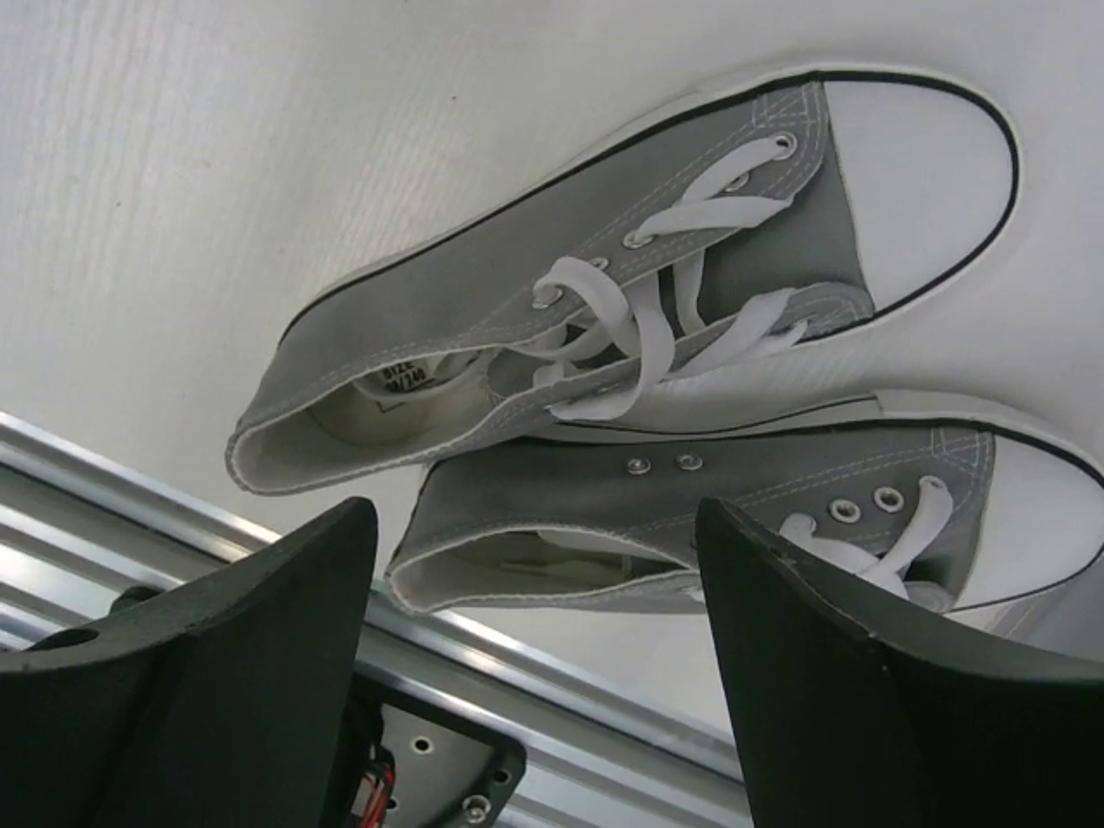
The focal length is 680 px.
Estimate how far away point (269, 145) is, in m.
0.235
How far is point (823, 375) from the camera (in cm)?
25.7
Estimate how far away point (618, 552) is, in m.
0.220
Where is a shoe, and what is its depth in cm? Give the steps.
Position in the image: (765, 216)
Edges: (251, 403), (1009, 125)
Apparent size = √((1009 - 251)² + (403 - 125)²) = 807 px
Physical size ≈ 24.4 cm
Distance = focal length × physical size / apparent size = 680 × 24.4 / 807 = 20.6 cm
